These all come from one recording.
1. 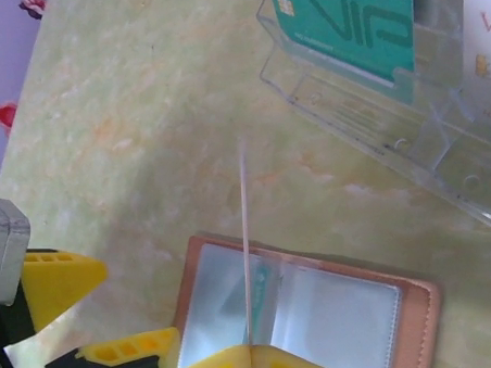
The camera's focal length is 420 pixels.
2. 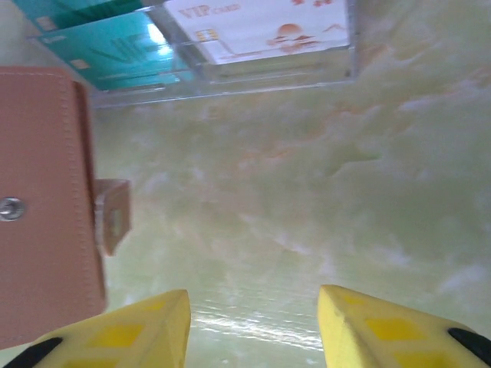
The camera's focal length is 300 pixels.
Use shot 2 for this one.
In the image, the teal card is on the left.
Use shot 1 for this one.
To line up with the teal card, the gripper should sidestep right.
